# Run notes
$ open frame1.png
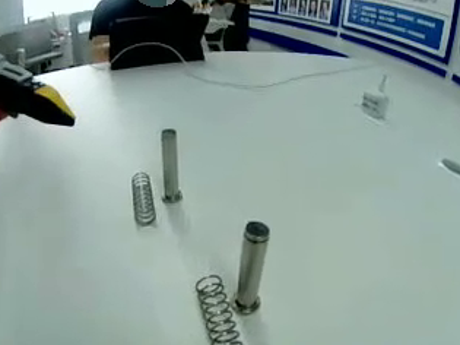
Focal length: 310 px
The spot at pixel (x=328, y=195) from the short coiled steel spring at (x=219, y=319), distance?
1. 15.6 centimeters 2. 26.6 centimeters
1
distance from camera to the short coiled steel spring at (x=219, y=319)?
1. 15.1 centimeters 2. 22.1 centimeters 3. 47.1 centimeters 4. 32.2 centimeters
1
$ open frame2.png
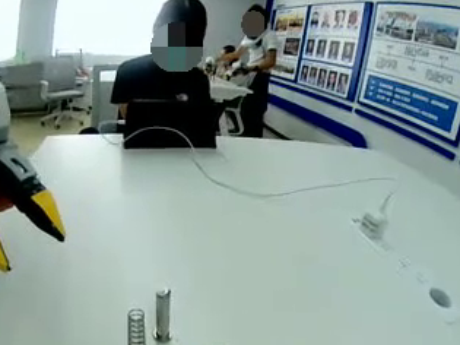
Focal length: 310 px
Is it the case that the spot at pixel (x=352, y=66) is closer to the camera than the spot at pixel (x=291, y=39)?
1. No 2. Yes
2
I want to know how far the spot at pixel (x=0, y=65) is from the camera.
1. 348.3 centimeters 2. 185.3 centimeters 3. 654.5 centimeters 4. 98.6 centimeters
1
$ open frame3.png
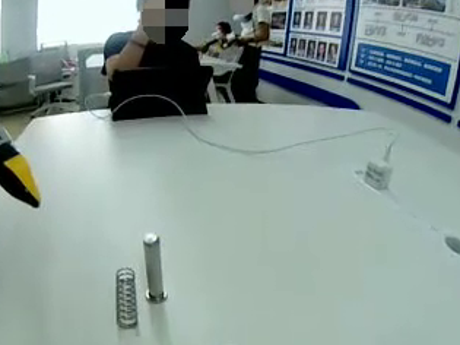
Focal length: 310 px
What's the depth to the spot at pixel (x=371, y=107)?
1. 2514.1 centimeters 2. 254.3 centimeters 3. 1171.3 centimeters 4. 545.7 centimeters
2
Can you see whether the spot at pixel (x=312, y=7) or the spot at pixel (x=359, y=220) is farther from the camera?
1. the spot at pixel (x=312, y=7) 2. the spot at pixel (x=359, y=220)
1
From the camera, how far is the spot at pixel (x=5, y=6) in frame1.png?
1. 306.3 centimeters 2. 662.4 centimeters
1
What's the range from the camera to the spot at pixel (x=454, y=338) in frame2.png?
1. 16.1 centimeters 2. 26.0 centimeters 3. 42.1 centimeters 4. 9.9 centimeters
2
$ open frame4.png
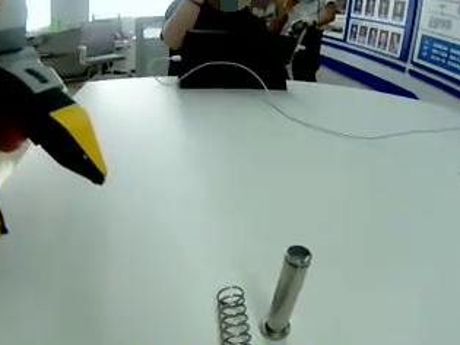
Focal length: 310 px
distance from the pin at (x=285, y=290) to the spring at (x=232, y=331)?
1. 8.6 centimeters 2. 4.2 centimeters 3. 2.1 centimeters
2
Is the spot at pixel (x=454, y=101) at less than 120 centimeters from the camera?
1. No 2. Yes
1
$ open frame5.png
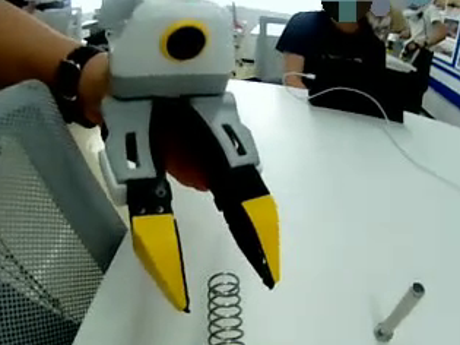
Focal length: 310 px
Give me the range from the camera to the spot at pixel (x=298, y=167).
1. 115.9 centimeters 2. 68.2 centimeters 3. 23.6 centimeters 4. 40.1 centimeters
4
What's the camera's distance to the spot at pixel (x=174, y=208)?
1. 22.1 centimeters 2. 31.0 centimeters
2
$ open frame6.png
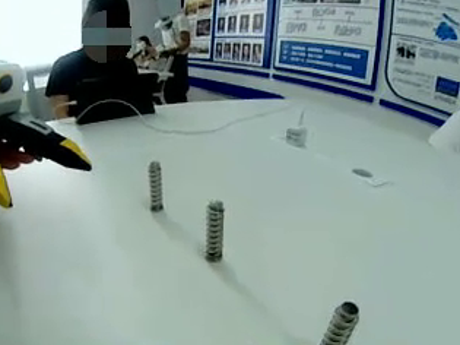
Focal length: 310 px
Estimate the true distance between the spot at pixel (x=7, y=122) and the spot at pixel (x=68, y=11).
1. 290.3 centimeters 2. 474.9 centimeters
2
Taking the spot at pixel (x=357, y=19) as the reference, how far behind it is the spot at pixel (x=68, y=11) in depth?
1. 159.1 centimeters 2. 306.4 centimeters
1
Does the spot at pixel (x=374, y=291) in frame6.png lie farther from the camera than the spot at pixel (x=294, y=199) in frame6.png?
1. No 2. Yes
1
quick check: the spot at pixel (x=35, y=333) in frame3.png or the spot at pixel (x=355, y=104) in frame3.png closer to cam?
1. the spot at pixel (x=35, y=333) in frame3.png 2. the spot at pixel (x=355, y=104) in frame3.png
1
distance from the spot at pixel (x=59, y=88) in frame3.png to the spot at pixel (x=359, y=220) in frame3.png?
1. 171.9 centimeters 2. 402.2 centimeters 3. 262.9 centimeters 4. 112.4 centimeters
2
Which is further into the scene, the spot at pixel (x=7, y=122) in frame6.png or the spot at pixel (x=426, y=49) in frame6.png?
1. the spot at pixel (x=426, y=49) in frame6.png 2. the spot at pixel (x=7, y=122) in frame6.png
1
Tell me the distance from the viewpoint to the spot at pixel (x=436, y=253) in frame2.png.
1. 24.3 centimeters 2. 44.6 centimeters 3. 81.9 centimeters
2
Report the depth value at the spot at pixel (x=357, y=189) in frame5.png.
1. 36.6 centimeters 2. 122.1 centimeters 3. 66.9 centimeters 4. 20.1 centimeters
1
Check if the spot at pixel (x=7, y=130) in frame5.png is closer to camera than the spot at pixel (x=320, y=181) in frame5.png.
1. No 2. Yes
2
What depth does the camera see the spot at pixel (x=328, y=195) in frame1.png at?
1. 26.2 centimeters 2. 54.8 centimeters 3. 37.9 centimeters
1
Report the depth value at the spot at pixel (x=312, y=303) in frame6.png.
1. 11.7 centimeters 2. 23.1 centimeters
2
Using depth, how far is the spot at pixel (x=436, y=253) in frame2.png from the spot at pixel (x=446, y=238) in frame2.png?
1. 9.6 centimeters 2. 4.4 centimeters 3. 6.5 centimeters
1
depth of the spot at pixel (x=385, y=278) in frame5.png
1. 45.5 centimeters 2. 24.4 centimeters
2
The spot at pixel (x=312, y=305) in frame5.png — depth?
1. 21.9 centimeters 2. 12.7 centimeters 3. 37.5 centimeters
1
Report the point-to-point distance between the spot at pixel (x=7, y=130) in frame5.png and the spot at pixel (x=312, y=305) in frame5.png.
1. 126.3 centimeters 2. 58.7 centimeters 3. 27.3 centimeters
3
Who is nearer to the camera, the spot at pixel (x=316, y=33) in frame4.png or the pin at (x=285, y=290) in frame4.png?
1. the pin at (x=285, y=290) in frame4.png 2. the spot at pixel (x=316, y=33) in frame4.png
1
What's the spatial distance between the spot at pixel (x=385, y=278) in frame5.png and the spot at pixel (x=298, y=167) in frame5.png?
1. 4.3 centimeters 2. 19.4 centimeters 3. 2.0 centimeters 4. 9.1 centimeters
2
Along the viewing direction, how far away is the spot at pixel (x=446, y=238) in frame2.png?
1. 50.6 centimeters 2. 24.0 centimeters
1
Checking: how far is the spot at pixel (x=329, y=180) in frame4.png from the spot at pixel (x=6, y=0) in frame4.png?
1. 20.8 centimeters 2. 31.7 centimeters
2
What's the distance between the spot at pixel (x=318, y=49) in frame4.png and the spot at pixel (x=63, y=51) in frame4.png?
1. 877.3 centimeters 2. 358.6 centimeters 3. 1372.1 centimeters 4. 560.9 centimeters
2
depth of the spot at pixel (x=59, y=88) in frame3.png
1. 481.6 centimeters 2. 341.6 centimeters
2
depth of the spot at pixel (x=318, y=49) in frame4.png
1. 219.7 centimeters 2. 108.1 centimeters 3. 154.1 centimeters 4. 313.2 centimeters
1
